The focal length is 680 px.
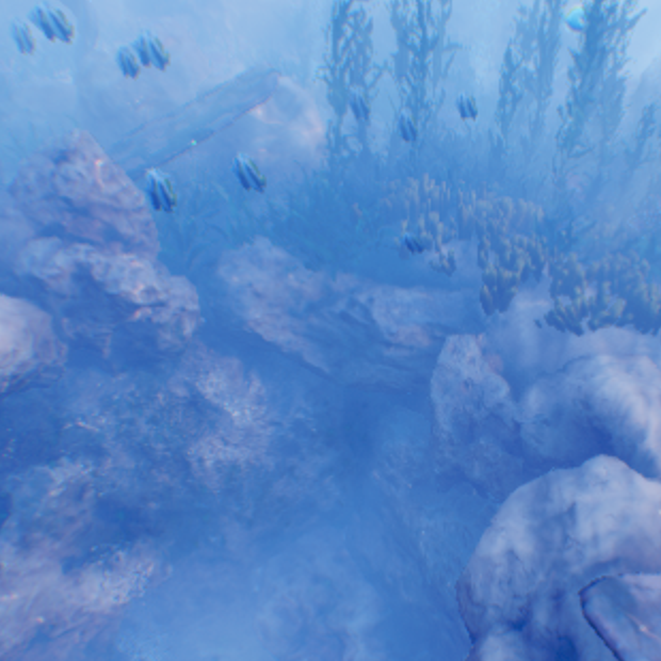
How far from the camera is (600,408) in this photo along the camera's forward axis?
9439 millimetres

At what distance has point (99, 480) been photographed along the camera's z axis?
1211 cm

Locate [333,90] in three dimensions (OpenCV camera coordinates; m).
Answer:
(0.23, -4.59, 14.31)

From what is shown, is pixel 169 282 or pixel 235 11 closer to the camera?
pixel 169 282

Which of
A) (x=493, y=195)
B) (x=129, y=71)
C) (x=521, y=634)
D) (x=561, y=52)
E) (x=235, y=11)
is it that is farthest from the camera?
(x=561, y=52)

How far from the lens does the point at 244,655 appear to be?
51.9 ft

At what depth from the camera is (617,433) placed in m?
9.24

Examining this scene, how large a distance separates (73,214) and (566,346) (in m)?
8.20

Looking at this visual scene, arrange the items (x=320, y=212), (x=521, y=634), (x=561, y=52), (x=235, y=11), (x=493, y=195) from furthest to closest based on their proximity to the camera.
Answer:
(x=561, y=52) > (x=235, y=11) > (x=493, y=195) > (x=320, y=212) > (x=521, y=634)

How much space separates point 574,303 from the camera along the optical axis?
1104cm

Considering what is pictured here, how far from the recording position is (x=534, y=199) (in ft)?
50.0

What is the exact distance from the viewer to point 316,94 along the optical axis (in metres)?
23.2

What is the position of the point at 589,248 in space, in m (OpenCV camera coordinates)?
(5.39, -1.69, 13.68)

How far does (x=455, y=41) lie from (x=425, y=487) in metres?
22.3

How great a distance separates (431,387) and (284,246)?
173 inches

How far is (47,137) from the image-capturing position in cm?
1951

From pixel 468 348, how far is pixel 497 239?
268cm

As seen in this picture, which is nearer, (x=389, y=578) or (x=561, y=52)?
(x=389, y=578)

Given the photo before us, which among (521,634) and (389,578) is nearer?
(521,634)

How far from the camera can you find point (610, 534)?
784cm

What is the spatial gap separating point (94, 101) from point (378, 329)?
33.7 feet

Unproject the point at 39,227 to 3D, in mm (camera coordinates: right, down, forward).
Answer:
(-4409, -1513, 12208)

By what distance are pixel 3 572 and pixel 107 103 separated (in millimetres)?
11652
